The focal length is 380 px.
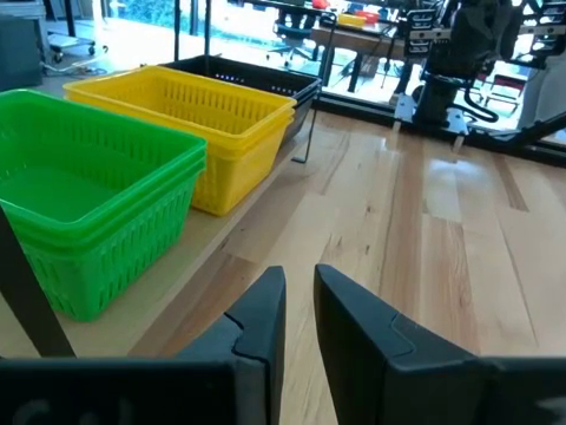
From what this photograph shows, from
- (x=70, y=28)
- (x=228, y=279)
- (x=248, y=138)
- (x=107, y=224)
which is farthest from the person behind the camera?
(x=70, y=28)

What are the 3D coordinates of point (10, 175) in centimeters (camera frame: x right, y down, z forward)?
(-19.6, -2.7, 26.1)

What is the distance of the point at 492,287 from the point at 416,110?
42.3 centimetres

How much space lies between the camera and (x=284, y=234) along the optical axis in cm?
36.9

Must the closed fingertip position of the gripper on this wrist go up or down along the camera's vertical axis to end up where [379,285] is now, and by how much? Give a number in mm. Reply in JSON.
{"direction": "down", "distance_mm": 42}

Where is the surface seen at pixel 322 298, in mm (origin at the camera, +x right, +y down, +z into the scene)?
(9, 21, 93)

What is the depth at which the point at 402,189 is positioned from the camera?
1.619 feet

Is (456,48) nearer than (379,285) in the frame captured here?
No

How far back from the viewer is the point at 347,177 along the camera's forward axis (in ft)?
1.63

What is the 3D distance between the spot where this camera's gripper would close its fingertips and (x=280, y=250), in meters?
0.24

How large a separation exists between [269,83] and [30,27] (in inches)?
113.71

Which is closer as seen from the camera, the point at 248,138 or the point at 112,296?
the point at 112,296

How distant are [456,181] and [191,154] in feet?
1.45

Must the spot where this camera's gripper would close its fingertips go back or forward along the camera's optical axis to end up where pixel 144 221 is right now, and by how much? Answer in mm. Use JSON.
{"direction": "forward", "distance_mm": 84}

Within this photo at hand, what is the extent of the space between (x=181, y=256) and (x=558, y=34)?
51.6cm

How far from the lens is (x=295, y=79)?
1.499 ft

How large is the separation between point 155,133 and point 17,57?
3029mm

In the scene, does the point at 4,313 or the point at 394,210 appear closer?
the point at 4,313

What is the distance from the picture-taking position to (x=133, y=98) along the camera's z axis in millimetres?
343

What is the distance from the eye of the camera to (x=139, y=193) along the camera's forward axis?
6.98 inches

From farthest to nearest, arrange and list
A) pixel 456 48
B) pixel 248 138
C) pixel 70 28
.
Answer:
pixel 70 28 → pixel 456 48 → pixel 248 138

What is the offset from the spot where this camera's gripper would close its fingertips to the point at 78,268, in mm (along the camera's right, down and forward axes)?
(-92, 4, 49)

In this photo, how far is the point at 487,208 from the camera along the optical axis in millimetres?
484

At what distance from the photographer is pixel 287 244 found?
35.5cm

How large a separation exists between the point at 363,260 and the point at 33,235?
27.2cm

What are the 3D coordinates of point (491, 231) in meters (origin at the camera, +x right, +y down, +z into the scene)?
(0.230, 0.022, 0.434)

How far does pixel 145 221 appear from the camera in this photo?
0.20m
